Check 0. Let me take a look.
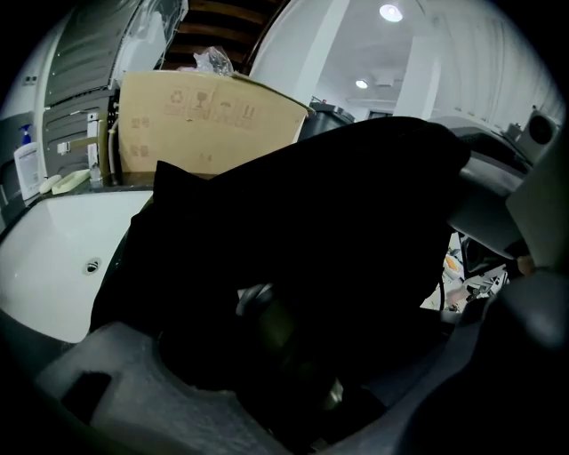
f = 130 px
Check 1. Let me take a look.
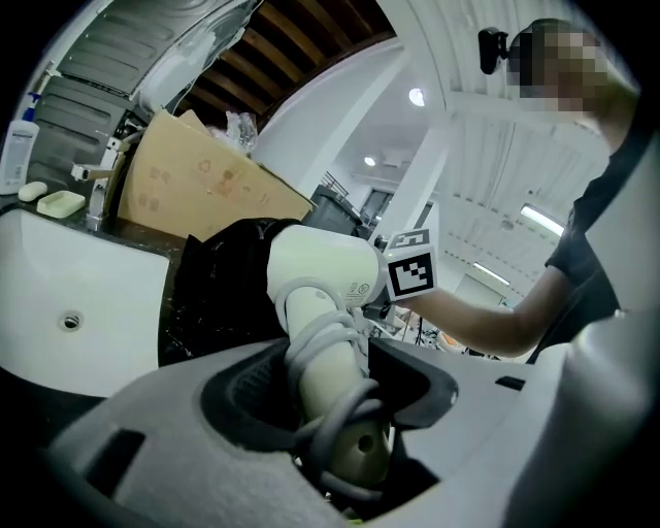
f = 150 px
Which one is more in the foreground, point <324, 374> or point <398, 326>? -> Point <324, 374>.
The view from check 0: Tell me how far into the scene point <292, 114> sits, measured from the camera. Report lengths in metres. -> About 0.322 m.
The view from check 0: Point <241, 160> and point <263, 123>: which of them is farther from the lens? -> Point <241, 160>.
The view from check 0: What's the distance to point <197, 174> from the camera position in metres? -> About 0.344 m.
